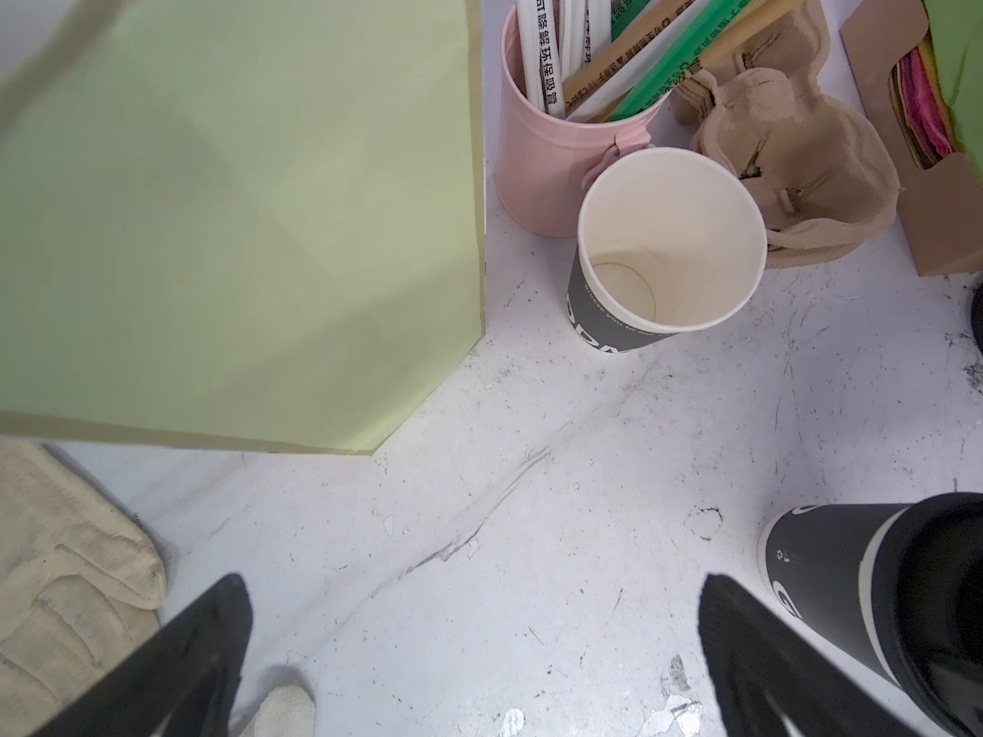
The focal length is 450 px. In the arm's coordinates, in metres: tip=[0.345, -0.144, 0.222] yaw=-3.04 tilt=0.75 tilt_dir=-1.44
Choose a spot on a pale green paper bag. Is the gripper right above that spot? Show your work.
Pale green paper bag: at (199, 197)
Going straight down, the gripper lands at: (483, 527)
Error right in the image ≈ -0.044 m
Error up in the image ≈ 0.065 m
Image right, in the arm's axes = (cos(yaw), sin(yaw)) = (cos(-3.04), sin(-3.04)) = (-0.995, -0.101)
Image up, in the arm's axes = (-sin(yaw), cos(yaw)) = (0.101, -0.995)
Move = error right × image right + error up × image up = -0.044 × (-0.995, -0.101) + 0.065 × (0.101, -0.995) = (0.050, -0.060) m
Goal = tip + move = (0.345, -0.144) + (0.050, -0.060) = (0.395, -0.204) m
Distance to move = √(0.050² + (-0.060)²) = 0.078 m
Lined up (within 0.02 m)? 0.078 ≥ 0.02, so no
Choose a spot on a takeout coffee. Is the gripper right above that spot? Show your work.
Takeout coffee: at (888, 598)
Going straight down, the gripper lands at: (483, 527)
Error right in the image ≈ 0.162 m
Error up in the image ≈ -0.019 m
Image right, in the arm's axes = (cos(yaw), sin(yaw)) = (cos(-3.04), sin(-3.04)) = (-0.995, -0.101)
Image up, in the arm's axes = (-sin(yaw), cos(yaw)) = (0.101, -0.995)
Move = error right × image right + error up × image up = 0.162 × (-0.995, -0.101) + (-0.019) × (0.101, -0.995) = (-0.163, 0.003) m
Goal = tip + move = (0.345, -0.144) + (-0.163, 0.003) = (0.182, -0.141) m
Distance to move = √((-0.163)² + 0.003²) = 0.163 m
Lined up (within 0.02 m)? 0.163 ≥ 0.02, so no
